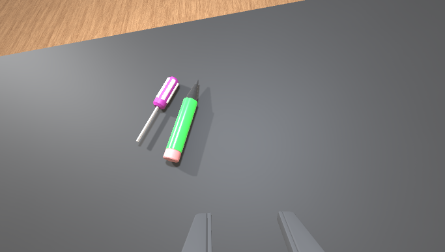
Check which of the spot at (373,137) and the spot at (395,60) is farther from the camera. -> I'd go with the spot at (395,60).
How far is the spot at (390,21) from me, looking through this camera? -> Maybe 0.291 m.
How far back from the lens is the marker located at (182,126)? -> Depth: 0.248 m.
